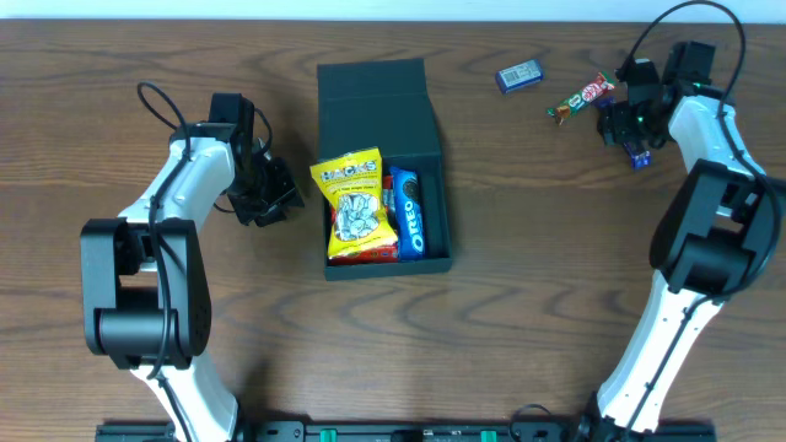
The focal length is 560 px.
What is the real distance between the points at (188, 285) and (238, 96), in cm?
34.5
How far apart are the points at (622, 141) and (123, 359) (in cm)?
77.9
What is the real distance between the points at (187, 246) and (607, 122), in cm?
72.0
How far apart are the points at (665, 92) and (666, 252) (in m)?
0.265
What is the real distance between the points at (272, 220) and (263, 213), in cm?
3.8
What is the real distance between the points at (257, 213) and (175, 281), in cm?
35.0
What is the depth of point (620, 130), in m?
0.909
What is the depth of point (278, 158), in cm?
83.6
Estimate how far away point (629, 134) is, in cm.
91.1
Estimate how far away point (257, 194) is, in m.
0.786
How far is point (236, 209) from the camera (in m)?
0.836
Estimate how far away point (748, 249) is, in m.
0.570
